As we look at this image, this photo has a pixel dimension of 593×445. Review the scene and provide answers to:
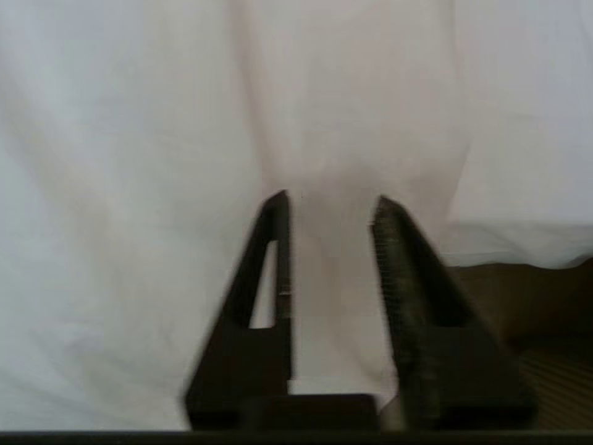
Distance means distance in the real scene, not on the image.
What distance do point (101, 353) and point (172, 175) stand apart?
95 mm

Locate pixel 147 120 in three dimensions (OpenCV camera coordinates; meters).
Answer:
(-0.063, -0.044, 0.171)

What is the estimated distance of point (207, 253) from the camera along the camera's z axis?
0.181m

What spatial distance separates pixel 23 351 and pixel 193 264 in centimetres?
9.4

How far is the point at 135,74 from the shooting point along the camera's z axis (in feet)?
0.532

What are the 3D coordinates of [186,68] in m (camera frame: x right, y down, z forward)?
(-0.046, -0.064, 0.167)

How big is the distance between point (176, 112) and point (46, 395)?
0.502 feet

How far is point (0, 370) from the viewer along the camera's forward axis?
0.626 feet

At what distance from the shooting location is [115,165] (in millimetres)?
176

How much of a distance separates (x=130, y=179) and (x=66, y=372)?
102 mm

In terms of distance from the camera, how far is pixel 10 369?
0.627ft

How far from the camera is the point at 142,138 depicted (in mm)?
174

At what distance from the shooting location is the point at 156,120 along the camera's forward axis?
0.564ft

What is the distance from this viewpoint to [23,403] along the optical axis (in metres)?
0.198

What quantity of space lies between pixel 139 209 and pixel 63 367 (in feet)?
0.290

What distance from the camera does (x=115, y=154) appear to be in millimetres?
174

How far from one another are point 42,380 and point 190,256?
98 millimetres

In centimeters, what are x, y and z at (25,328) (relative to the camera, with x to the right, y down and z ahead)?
(-12.8, 5.0, 18.9)
